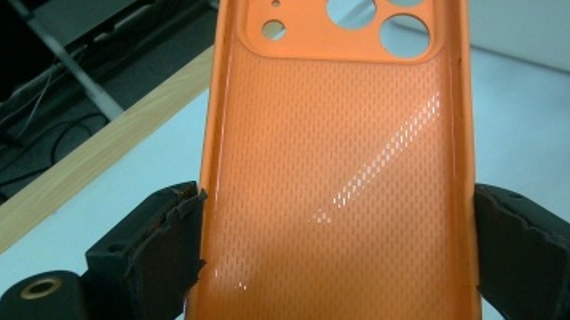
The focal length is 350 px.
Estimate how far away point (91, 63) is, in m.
1.759
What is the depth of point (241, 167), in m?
0.095
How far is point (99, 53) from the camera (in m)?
1.796
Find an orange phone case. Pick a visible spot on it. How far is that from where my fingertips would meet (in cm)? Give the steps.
Where the fingertips would meet: at (329, 215), depth ≈ 11.4 cm
Orange phone case: at (336, 296), depth ≈ 8.8 cm
Ahead = object depth - fingertip depth = 8.8 - 11.4 = -2.6 cm
Right of the fingertips ≈ 0.0 cm
Down from the fingertips ≈ 1.9 cm
Total distance = √(ahead² + right² + down²) = √((-2.6)² + 0.0² + 1.9²) = 3.2 cm
